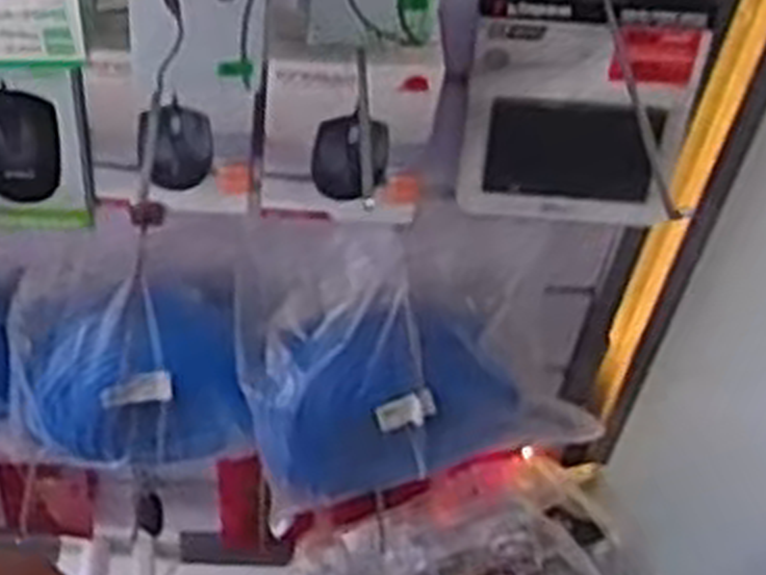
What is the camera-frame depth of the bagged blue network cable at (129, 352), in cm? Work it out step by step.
Edge pixels: (8, 347), (236, 347)
Real span across the view ≈ 16.6 cm
Apparent span = 236 − 8 = 228 px
Focal length ≈ 1190 px
Depth = focal length × real span ÷ apparent span = 1190 × 16.6 ÷ 228 = 86.6 cm
